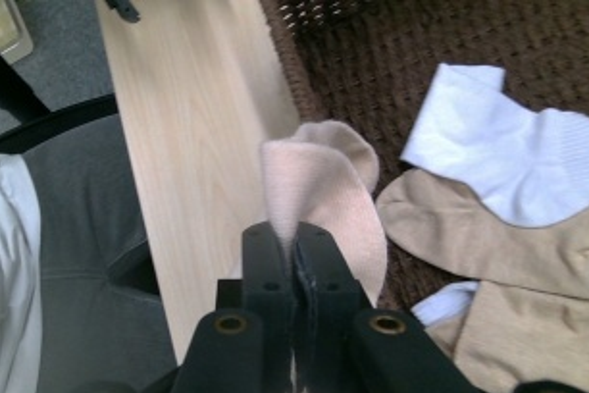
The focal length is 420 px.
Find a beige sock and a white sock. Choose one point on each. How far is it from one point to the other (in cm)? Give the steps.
Beige sock: at (578, 259), depth ≈ 25.7 cm
White sock: at (545, 162), depth ≈ 28.5 cm
Offset in the image plane ≈ 6.4 cm
Depth offset = 28.5 - 25.7 = 2.8 cm
Total distance = sqrt(offset in the image plane^2 + depth offset^2) = sqrt(6.4^2 + 2.8^2) = 7.0 cm
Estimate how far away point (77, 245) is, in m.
0.48
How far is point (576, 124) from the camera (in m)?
0.28
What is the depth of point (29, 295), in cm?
43.5
